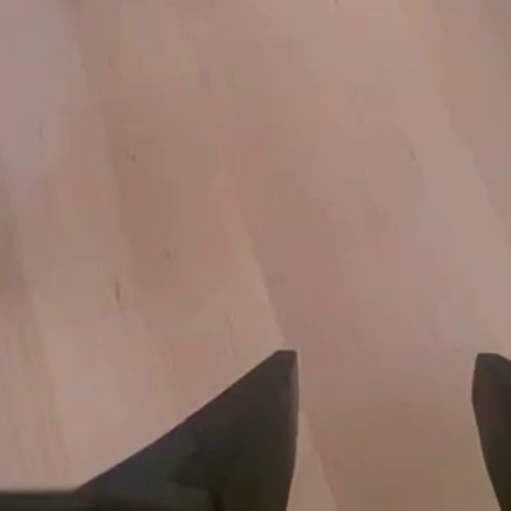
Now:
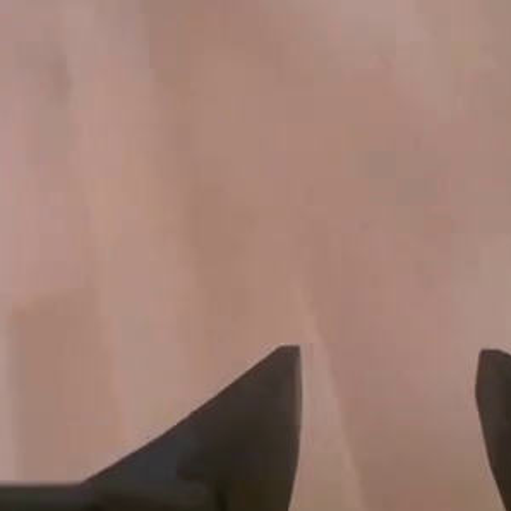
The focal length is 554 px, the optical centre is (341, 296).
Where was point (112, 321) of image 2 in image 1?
[38, 290]
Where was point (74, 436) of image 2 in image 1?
[5, 418]
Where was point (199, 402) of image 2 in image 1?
[139, 372]
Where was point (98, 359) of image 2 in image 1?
[26, 332]
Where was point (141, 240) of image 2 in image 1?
[65, 199]
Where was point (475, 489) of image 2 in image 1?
[443, 448]
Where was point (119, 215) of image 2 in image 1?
[38, 172]
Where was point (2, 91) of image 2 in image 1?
out of view
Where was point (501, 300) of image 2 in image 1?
[464, 242]
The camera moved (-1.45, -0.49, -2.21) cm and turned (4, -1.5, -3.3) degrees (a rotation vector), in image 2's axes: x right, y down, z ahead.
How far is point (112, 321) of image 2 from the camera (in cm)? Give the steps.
In image 1: (38, 290)
Lens distortion: small
With the camera's turn undone = (38, 290) rotated by (-4, 1.5, 3.3) degrees = (56, 312)
Disparity in x = 56 - 112 = -56 px
Pixels from centre = 56 - 341 = -285 px
Depth = (focal length · move right - pixels from centre · move ahead) / disparity = (554 · (-1.45) - (-285) · (-2.21)) / (-56) = (-803.3 - 629.85) / (-56) = -1433.15 / (-56) = 25.6 cm
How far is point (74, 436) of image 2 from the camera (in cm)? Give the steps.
In image 1: (5, 418)
Lens distortion: small
With the camera's turn undone = (5, 418) rotated by (-4, 1.5, 3.3) degrees = (12, 438)
Disparity in x = 12 - 74 = -62 px
Pixels from centre = 12 - 341 = -329 px
Depth = (focal length · move right - pixels from centre · move ahead) / disparity = (554 · (-1.45) - (-329) · (-2.21)) / (-62) = (-803.3 - 727.09) / (-62) = -1530.39 / (-62) = 24.7 cm
